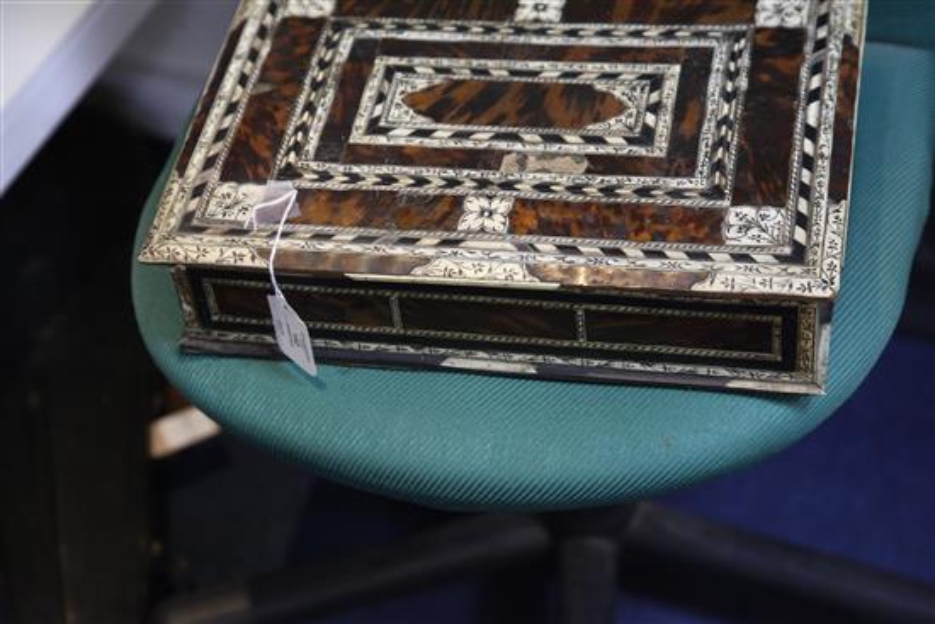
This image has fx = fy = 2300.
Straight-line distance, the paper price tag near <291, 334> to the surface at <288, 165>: 0.3 feet.
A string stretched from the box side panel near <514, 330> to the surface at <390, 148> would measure 0.4 feet.
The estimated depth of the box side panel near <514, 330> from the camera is 4.0 feet.
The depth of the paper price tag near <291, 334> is 4.1 feet.
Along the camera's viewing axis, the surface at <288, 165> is 4.1 feet out.
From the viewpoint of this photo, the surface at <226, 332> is 4.2 feet away.
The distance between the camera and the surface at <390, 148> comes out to 4.1 feet.
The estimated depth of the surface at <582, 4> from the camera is 4.4 feet.
